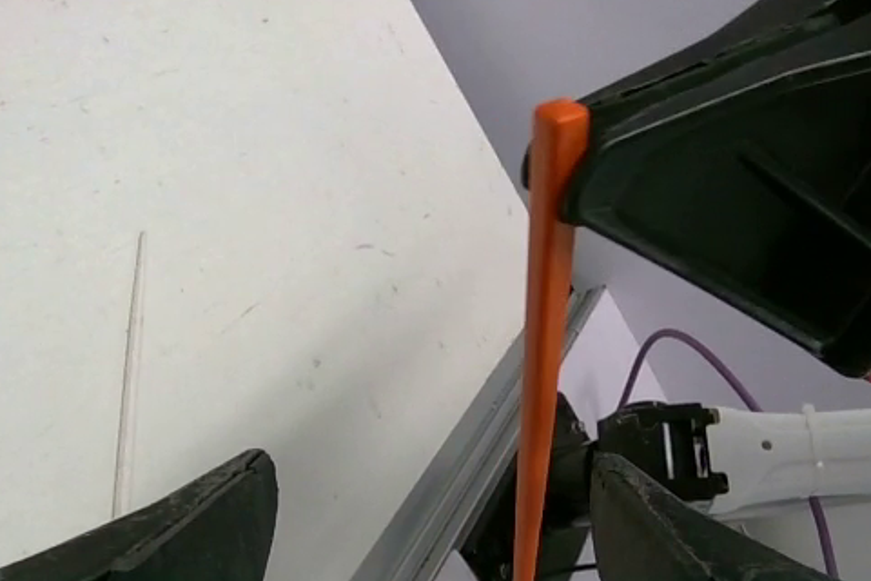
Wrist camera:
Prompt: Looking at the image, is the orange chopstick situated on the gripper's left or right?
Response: right

